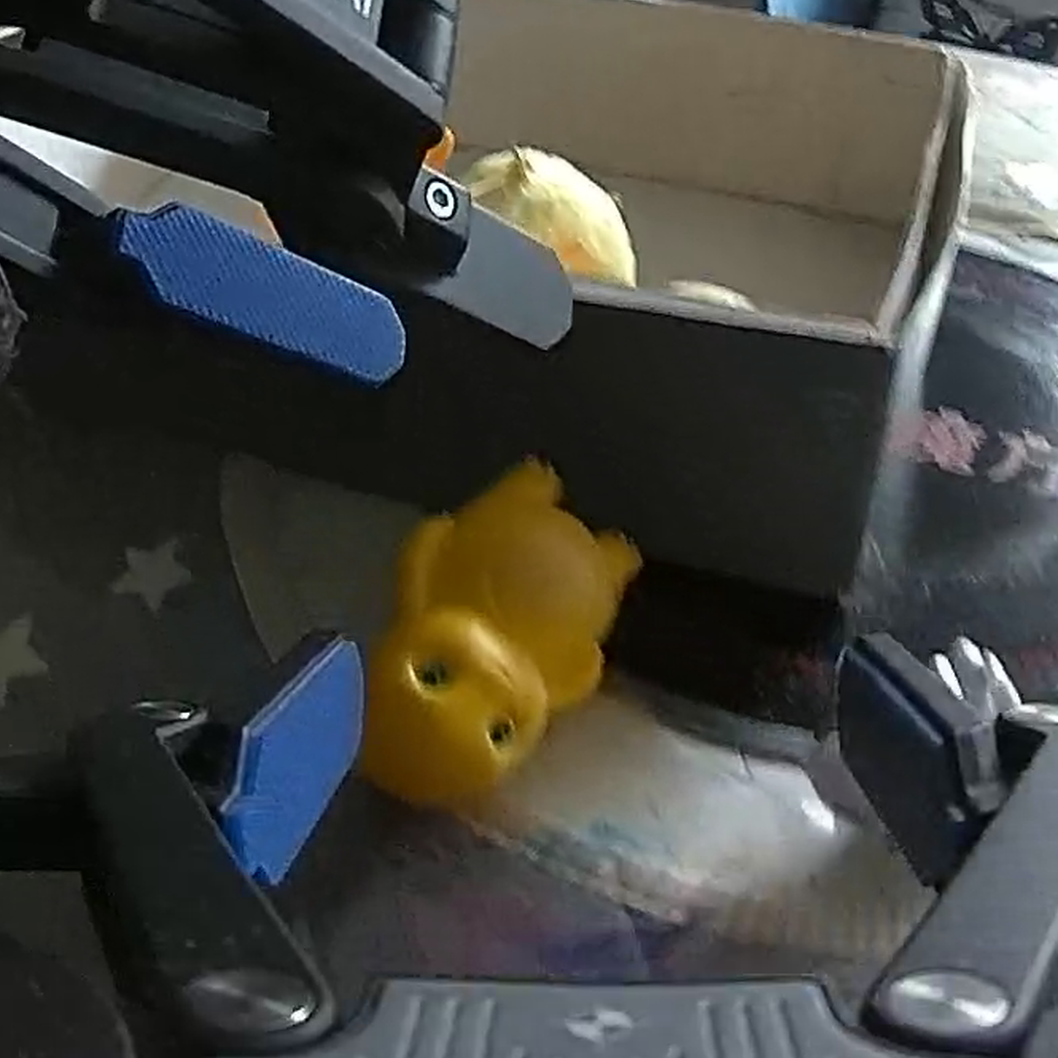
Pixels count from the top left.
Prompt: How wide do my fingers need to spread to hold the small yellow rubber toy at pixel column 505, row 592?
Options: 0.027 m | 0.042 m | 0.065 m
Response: 0.042 m

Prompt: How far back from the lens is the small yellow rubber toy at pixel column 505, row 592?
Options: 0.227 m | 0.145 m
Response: 0.227 m

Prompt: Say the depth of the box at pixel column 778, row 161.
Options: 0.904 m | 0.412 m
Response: 0.412 m

